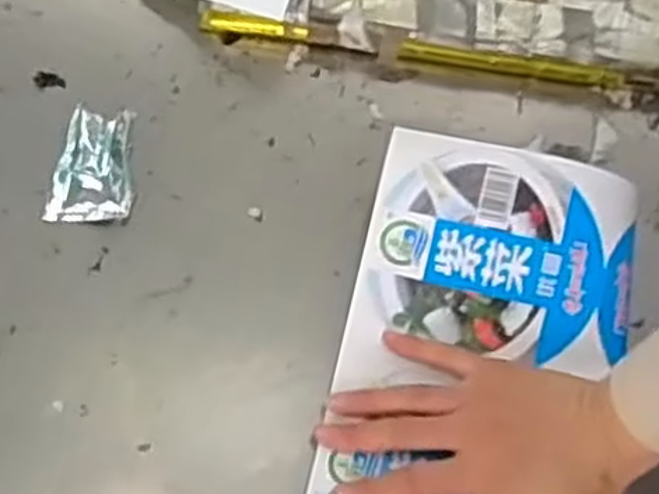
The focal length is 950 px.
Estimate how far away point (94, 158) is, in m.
0.598
